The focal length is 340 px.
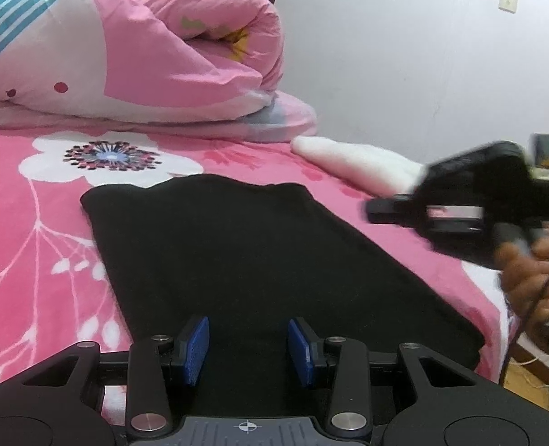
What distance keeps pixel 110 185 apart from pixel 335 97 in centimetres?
157.3

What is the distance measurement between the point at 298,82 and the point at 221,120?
1355 mm

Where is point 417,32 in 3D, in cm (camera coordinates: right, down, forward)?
(66.2, -87.3, 127.1)

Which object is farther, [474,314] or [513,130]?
[513,130]

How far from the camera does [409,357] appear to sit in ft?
0.29

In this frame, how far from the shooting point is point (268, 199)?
0.34 meters

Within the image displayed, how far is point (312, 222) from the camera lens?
1.047ft

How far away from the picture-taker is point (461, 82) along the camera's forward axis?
3.881ft

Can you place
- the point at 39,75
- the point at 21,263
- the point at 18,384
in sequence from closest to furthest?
the point at 18,384 < the point at 21,263 < the point at 39,75

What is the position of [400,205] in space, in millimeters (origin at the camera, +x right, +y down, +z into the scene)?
(111, -17, 286)

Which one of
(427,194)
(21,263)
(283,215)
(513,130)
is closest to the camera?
(21,263)

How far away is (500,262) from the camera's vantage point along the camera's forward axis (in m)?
0.22

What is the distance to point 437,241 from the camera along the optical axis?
11.56 inches

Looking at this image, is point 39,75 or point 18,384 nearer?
point 18,384

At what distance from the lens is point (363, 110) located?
5.075 feet

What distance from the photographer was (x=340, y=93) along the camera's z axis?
1.62 m

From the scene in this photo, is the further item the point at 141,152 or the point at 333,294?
the point at 141,152

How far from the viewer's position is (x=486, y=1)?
3.283ft

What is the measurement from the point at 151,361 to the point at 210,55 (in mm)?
634

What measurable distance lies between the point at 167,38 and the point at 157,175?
0.680 ft

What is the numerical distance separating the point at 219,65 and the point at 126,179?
0.34m

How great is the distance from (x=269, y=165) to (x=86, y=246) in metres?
0.39

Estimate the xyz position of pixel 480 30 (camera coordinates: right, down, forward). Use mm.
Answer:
(879, -823, 1060)
